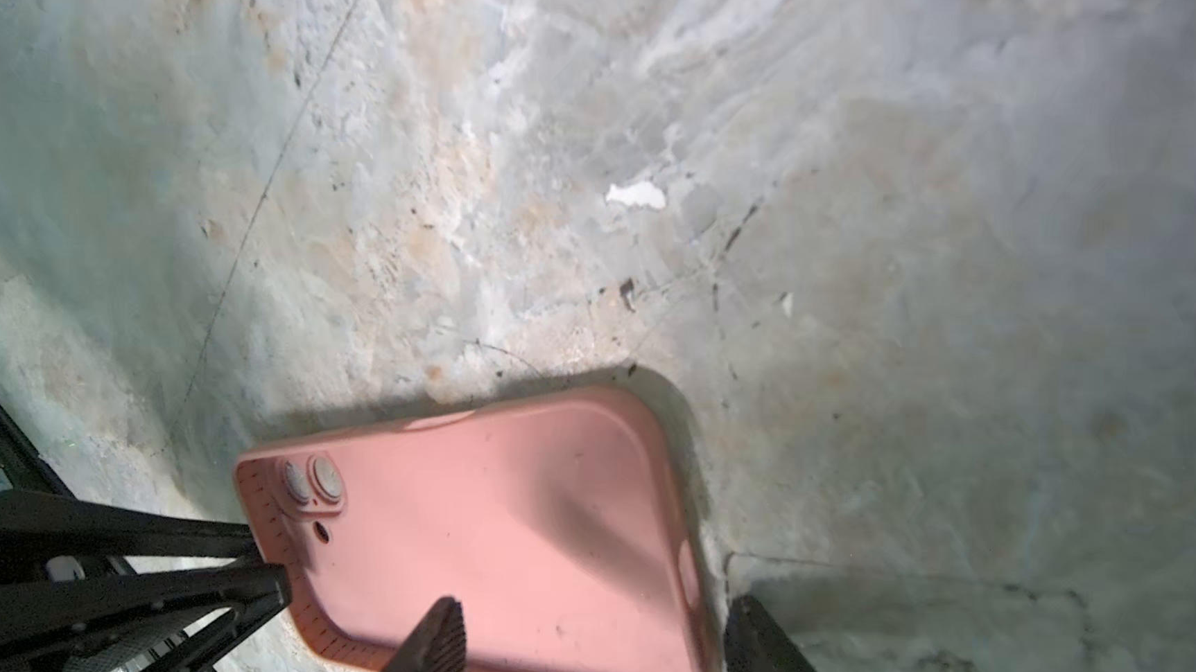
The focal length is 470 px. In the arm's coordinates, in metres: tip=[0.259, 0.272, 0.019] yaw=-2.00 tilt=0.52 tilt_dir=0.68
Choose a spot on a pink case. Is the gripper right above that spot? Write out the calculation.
Pink case: at (510, 506)
Spot straight below the gripper: (612, 584)
Error right in the image ≈ -0.026 m
Error up in the image ≈ 0.012 m
Image right, in the arm's axes = (cos(yaw), sin(yaw)) = (cos(-2.00), sin(-2.00)) = (-0.416, -0.909)
Image up, in the arm's axes = (-sin(yaw), cos(yaw)) = (0.909, -0.416)
Move = error right · image right + error up · image up = -0.026 · (-0.416, -0.909) + 0.012 · (0.909, -0.416) = (0.022, 0.019) m
New position = tip + move = (0.259, 0.272) + (0.022, 0.019) = (0.281, 0.291) m
Distance to move = √(0.022² + 0.019²) = 0.029 m
Lined up (within 0.02 m)? 0.029 ≥ 0.02, so no
